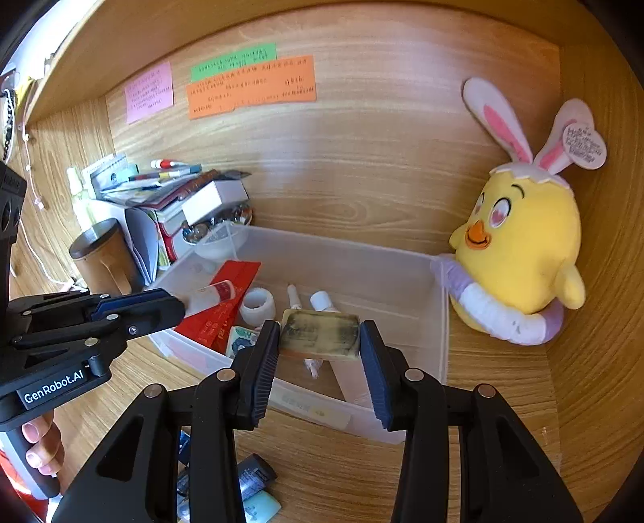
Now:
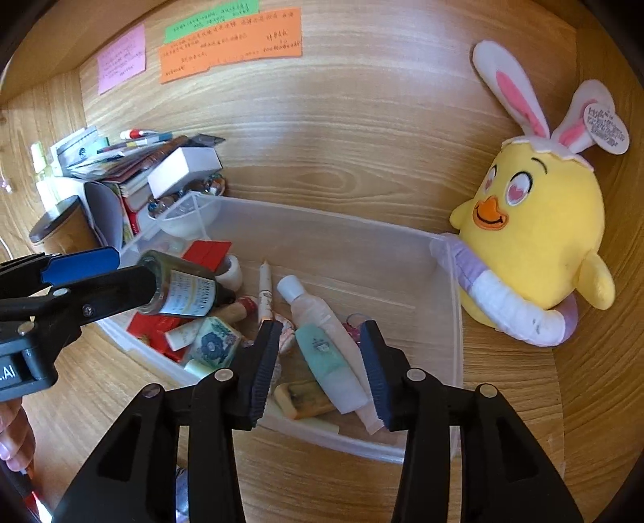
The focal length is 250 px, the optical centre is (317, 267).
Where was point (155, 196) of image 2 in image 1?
[189, 223]
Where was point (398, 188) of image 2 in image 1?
[403, 216]
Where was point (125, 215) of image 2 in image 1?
[161, 238]
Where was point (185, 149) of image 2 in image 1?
[217, 182]
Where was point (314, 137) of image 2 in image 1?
[329, 173]
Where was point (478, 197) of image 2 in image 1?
[470, 221]
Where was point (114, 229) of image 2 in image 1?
[150, 250]
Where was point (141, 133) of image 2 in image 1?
[172, 164]
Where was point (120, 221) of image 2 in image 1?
[156, 244]
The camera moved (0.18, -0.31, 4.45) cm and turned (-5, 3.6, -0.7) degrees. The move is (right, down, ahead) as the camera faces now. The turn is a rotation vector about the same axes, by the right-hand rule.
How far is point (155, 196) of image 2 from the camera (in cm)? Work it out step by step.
Match in image 1: (189, 223)
Lens distortion: too large to triangulate
Depth by eye ≈ 25.6 cm
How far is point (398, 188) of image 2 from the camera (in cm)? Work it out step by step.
Match in image 1: (403, 216)
Lens distortion: small
Corrected for the turn = (403, 216) rotated by (5, -3.6, 0.7) degrees = (388, 195)
Disparity in x = 388 - 398 = -10 px
Pixels from centre = 388 - 317 = 71 px
Depth = (focal length * move right - pixels from centre * move ahead) / disparity = (250 * 0.18 - 71 * 4.45) / (-10) = (45 - 315.95) / (-10) = -270.95 / (-10) = 27.1 cm
